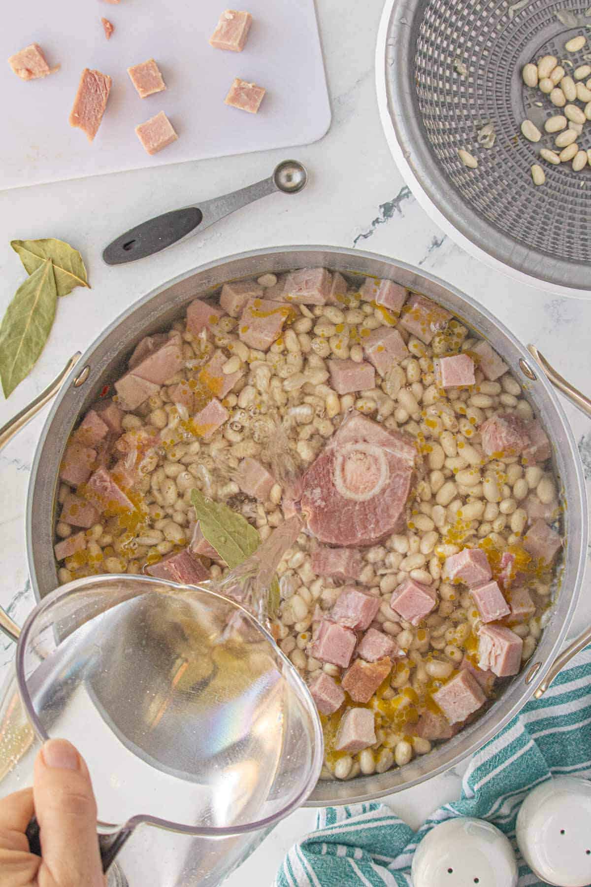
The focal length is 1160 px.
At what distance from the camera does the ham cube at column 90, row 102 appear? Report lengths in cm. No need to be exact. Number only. 59
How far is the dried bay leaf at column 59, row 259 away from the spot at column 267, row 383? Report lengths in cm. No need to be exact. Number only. 13
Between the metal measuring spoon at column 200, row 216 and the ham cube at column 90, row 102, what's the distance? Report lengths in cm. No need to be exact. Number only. 8
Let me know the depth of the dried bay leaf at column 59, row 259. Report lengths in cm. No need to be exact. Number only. 60
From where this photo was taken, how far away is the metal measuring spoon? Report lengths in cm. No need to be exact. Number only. 58
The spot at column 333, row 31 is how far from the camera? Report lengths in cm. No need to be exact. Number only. 60
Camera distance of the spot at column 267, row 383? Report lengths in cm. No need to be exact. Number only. 58
